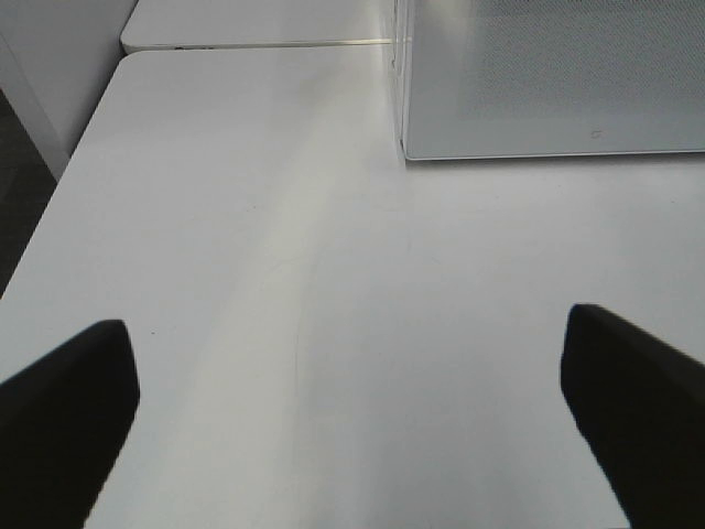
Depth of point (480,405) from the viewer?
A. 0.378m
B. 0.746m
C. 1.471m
A
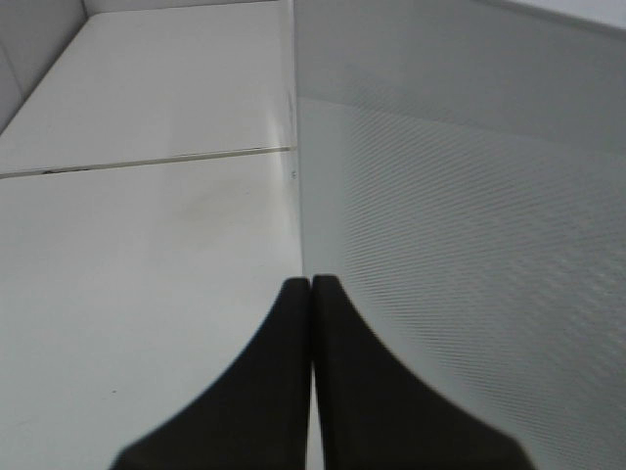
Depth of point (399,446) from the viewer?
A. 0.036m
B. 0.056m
B
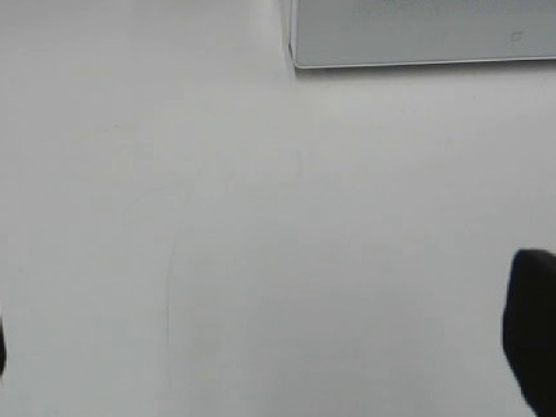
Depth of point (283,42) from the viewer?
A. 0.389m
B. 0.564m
B
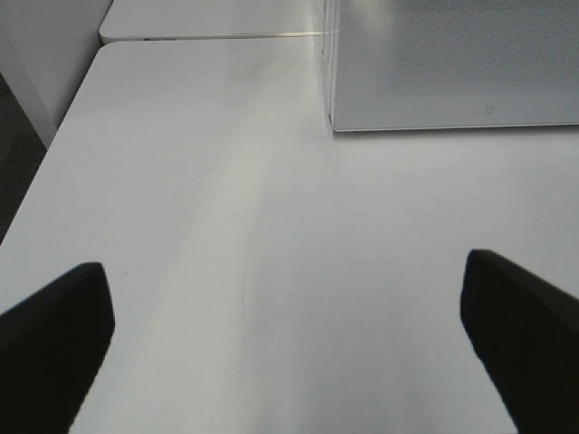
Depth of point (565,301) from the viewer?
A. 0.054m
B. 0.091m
B
